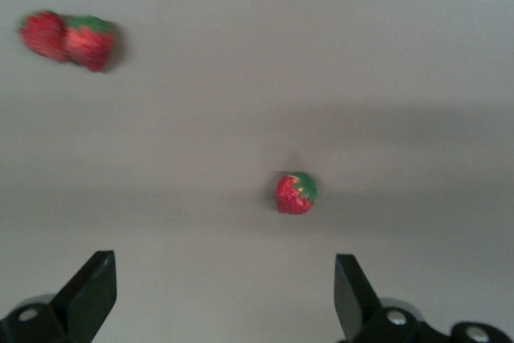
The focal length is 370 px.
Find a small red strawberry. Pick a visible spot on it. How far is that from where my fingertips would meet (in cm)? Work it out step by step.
Where the fingertips would meet: pixel (228, 260), depth ≈ 16.4 cm
Small red strawberry: pixel (296, 188), depth ≈ 28.6 cm
Ahead = object depth - fingertip depth = 28.6 - 16.4 = 12.2 cm
Right of the fingertips ≈ 4.4 cm
Down from the fingertips ≈ -1.1 cm
Total distance = √(ahead² + right² + down²) = √(12.2² + 4.4² + (-1.1)²) = 13.0 cm
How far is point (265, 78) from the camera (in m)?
0.283
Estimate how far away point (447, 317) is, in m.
0.338
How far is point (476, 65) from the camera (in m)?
0.279
